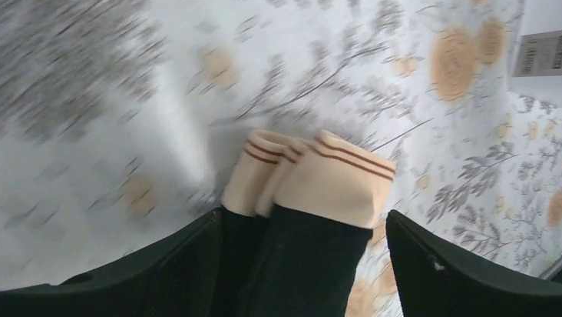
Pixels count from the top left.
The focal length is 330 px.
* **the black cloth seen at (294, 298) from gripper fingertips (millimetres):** 37
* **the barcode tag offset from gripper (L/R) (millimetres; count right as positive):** 165
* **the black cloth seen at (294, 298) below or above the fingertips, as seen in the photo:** below
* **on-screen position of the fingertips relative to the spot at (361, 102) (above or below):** below
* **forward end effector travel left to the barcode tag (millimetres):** 126
